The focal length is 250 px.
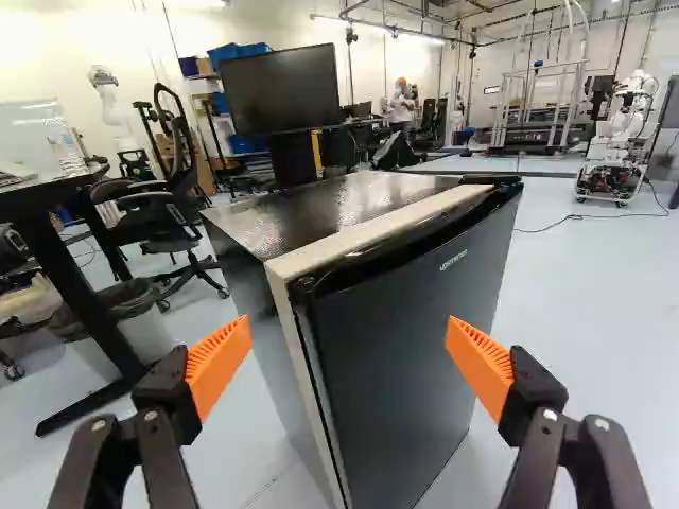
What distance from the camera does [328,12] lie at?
4.965 m

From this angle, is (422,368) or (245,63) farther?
(245,63)

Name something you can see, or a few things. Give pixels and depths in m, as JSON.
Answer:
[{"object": "pale strip", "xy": [309, 392], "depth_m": 0.341}]

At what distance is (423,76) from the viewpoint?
703.2cm

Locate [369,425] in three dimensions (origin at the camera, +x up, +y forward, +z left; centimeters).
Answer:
(-23.4, 37.1, -2.9)

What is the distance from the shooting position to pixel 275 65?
309.3 centimetres

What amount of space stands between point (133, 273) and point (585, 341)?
3.040 meters

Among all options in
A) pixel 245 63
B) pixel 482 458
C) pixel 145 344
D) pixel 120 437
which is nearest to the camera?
pixel 120 437

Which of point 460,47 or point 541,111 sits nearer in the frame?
point 541,111

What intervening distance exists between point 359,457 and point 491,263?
1.321ft

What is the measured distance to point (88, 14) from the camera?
2952 mm

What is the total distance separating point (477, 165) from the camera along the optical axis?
4677mm

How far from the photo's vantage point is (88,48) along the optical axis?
3.060m

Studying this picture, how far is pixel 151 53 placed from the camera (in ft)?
11.532

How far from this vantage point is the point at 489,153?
18.118 feet

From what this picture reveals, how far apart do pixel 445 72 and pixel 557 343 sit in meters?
8.747

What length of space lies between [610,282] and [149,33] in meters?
5.905

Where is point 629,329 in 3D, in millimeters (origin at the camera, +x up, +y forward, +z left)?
(-291, 1136, -1296)
